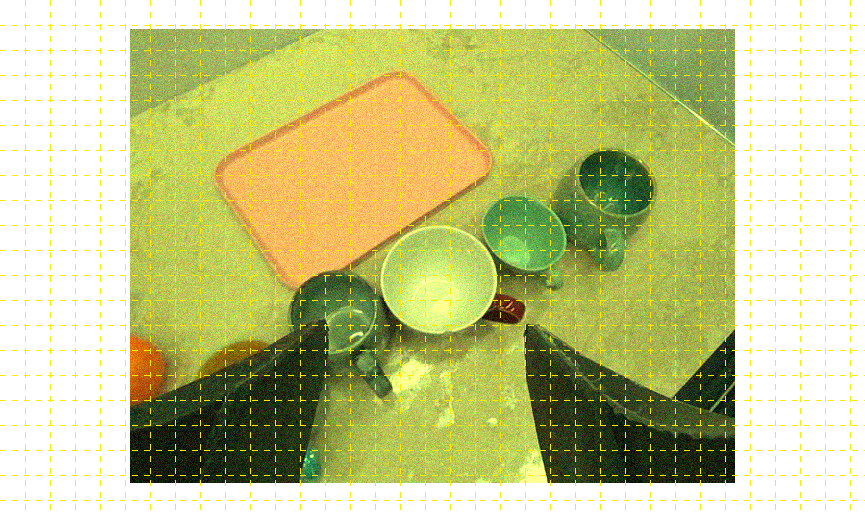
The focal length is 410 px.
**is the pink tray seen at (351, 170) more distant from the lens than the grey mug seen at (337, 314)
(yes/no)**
Yes

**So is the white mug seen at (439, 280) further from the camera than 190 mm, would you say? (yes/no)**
Yes

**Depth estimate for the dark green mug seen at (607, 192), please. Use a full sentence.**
From the look of it, the dark green mug seen at (607, 192) is 499 mm from the camera.

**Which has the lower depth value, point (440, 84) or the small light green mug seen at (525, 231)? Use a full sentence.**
Of the small light green mug seen at (525, 231) and point (440, 84), the one nearer the lens is the small light green mug seen at (525, 231).

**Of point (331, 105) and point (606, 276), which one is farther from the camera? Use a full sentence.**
Of point (606, 276) and point (331, 105), the more remote from the camera is point (331, 105).

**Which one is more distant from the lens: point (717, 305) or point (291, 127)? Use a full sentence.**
Between point (717, 305) and point (291, 127), the one lying at greater depth is point (291, 127).

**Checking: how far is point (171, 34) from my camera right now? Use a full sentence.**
The picture puts point (171, 34) at a depth of 531 mm.

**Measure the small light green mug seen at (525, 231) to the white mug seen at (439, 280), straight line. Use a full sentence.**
The small light green mug seen at (525, 231) and the white mug seen at (439, 280) are 119 mm apart.

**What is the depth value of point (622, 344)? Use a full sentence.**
From the viewpoint of this photo, point (622, 344) is 454 mm away.

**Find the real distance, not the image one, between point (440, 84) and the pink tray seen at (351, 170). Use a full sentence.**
The 3D distance between point (440, 84) and the pink tray seen at (351, 170) comes to 196 mm.

